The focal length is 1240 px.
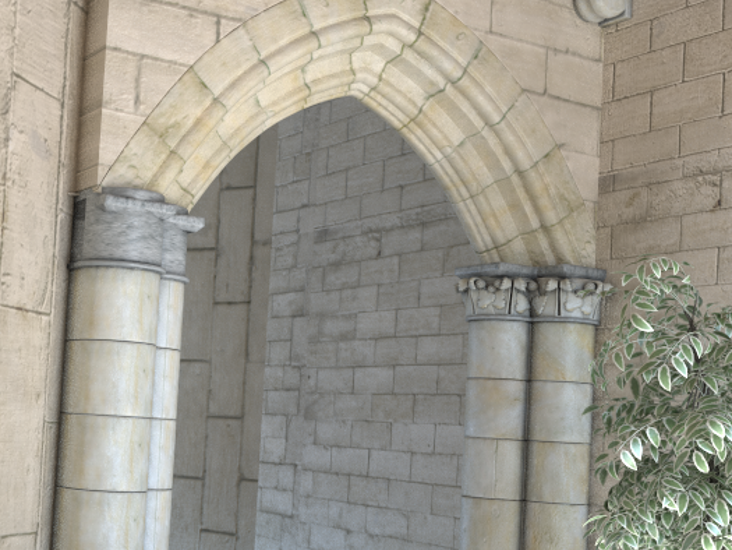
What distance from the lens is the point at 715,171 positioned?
459 cm

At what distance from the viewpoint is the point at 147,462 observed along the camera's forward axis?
3.81 metres

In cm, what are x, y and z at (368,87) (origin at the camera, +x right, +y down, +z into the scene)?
(1, -70, 468)

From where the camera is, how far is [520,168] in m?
4.85

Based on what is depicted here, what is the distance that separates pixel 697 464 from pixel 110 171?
1931 millimetres

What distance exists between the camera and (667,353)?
383cm

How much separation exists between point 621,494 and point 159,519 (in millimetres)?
1445

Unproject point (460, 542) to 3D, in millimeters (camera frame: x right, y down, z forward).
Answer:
(371, 1050, 4870)

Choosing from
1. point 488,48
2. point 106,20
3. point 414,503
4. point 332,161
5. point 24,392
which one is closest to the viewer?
point 24,392

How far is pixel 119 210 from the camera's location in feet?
12.4

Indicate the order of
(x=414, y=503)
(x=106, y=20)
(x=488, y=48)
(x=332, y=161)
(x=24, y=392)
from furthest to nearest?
(x=332, y=161)
(x=414, y=503)
(x=488, y=48)
(x=106, y=20)
(x=24, y=392)

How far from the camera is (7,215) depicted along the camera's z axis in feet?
11.6

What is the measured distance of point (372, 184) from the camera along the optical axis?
249 inches

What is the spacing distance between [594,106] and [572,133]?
169 millimetres

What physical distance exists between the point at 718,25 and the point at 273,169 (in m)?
3.09

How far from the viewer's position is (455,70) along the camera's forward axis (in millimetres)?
4667

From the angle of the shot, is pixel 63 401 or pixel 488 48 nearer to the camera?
pixel 63 401

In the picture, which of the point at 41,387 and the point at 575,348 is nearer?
the point at 41,387

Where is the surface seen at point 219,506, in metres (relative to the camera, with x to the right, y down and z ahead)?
(-0.84, 1.33, 7.02)

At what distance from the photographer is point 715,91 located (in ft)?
15.2

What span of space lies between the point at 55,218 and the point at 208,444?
138 inches

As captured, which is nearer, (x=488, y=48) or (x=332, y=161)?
(x=488, y=48)

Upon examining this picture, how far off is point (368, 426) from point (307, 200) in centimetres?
140
